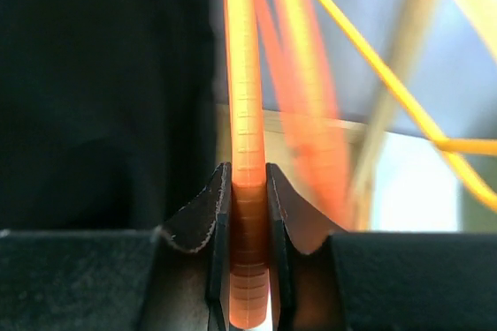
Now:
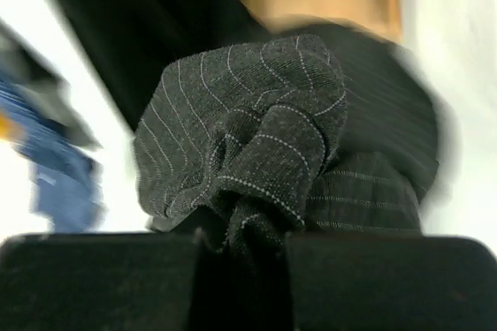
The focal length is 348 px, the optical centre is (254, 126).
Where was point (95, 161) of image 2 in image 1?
out of view
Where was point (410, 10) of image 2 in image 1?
hidden
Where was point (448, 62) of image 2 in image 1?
hidden
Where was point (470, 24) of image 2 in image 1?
hidden
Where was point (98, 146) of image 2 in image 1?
out of view
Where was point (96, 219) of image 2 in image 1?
out of view
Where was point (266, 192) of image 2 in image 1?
moved
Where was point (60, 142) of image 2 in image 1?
out of view
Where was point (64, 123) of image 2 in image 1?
out of view
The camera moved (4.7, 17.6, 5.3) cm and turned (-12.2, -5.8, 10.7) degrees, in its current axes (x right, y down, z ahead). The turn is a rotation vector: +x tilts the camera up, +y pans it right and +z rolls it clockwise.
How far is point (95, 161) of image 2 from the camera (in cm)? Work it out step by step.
In image 1: out of view, so can't triangulate
Depth by eye ≈ 35.5 cm
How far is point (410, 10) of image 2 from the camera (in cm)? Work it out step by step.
In image 1: hidden, so can't triangulate
Depth by eye ≈ 48.2 cm
